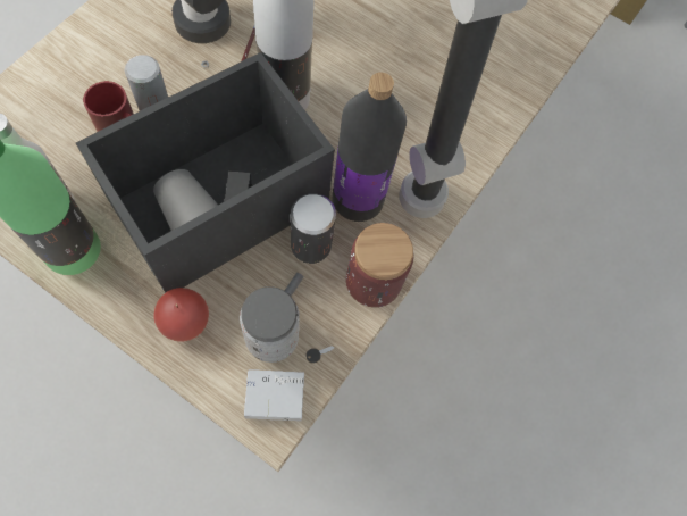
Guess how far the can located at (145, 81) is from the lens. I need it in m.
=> around 0.986 metres
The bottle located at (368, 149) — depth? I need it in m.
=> around 0.862 metres
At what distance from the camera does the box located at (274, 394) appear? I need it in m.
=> around 0.928 metres
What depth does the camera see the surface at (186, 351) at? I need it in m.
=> around 0.968 metres
